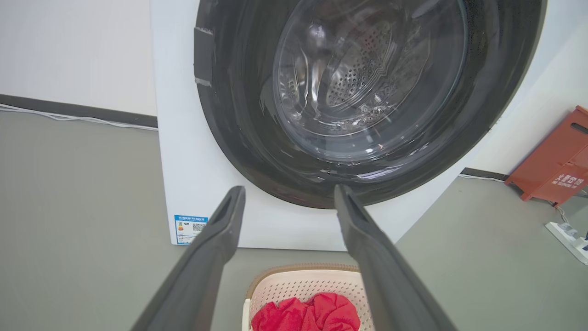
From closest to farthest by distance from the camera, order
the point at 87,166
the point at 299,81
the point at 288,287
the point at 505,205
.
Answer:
1. the point at 299,81
2. the point at 288,287
3. the point at 87,166
4. the point at 505,205

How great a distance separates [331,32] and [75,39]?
1032 millimetres

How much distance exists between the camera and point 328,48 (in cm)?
33.3

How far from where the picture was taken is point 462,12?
12.22 inches

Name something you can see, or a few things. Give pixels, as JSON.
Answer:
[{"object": "red box", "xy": [558, 161]}, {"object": "power strip", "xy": [567, 239]}]

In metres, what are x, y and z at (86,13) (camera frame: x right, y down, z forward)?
(-0.727, -0.574, 0.746)

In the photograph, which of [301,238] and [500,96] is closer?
[500,96]

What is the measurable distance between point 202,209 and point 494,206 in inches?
57.69

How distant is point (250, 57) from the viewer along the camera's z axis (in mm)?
296

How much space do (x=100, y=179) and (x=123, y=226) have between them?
209 mm

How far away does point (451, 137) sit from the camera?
0.427m

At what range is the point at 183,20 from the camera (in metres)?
0.271

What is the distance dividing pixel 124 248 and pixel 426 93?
727 mm

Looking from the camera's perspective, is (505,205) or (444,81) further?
(505,205)

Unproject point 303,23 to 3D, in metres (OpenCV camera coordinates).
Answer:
(0.014, -0.204, 0.298)

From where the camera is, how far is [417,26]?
0.336m

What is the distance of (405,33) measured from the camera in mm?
344

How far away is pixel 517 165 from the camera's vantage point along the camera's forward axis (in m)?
1.449
